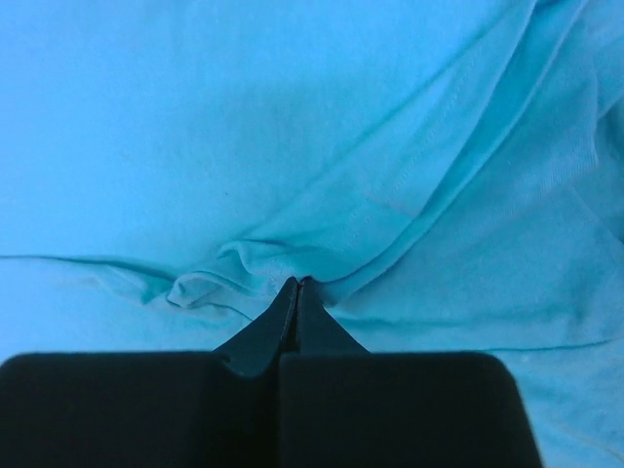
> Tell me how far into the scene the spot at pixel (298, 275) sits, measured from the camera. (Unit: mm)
165 millimeters
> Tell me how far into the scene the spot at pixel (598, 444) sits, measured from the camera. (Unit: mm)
165 millimeters
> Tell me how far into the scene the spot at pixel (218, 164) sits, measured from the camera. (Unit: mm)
168 millimeters
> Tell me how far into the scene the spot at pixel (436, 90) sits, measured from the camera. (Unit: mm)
141 millimeters
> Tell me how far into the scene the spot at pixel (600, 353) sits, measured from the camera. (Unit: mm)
152 millimeters
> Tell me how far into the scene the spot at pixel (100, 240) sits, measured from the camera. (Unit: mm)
192 millimeters
